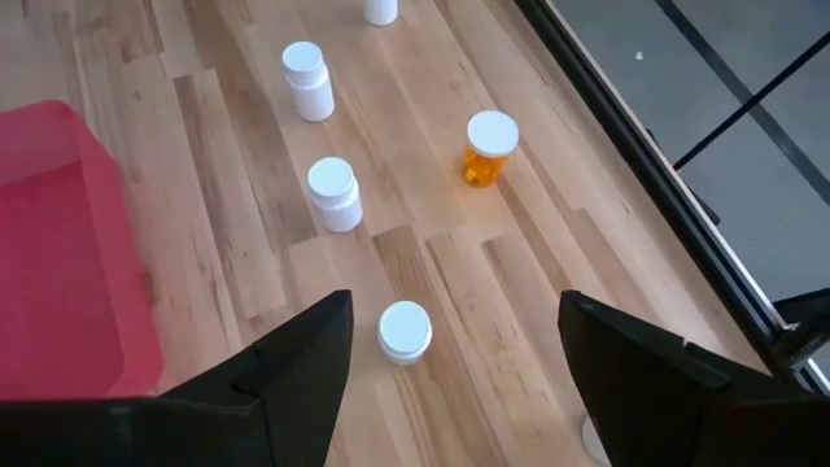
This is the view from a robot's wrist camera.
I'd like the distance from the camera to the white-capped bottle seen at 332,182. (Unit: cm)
33.0 cm.
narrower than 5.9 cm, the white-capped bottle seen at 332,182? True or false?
True.
